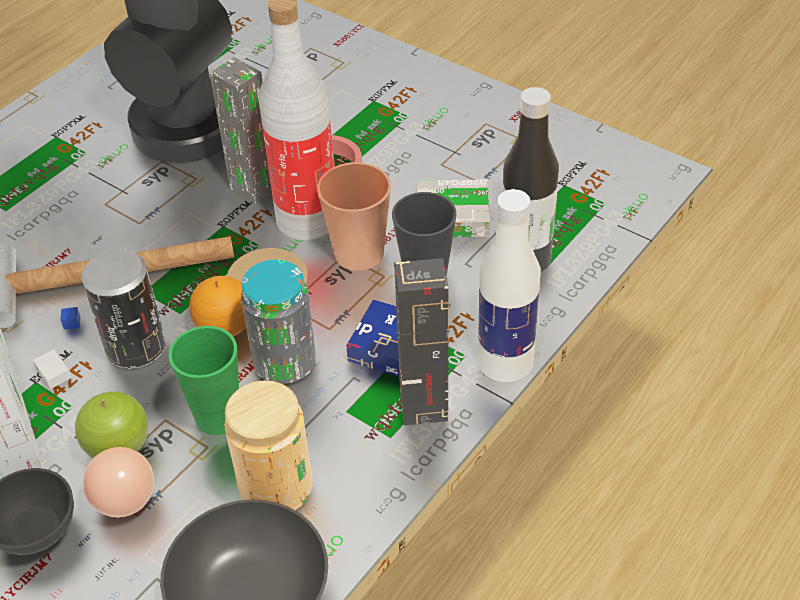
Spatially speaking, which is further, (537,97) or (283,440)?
(537,97)

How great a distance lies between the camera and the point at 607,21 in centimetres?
315.1

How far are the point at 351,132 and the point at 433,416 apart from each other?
0.484m

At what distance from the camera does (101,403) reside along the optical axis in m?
1.181

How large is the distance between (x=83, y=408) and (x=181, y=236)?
0.315 m

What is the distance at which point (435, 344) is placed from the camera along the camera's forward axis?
114.5 centimetres

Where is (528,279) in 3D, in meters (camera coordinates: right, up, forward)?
(0.125, 0.020, 1.166)

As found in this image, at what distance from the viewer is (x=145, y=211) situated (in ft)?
4.817

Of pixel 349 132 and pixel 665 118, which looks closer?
pixel 349 132

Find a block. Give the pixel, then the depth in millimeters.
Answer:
[70, 318], 1327 millimeters

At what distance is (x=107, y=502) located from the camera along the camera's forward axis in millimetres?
1126

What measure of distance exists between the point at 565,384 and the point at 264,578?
1.294 meters

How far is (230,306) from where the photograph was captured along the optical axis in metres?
1.280

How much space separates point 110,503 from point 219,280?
0.282 metres

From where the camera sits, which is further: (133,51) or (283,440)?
(133,51)

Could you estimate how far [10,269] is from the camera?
4.511 ft

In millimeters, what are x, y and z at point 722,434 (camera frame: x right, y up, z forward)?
(599, -250, 2230)

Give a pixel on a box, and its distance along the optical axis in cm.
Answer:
(422, 340), 113.9 cm

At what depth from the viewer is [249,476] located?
1.113 m
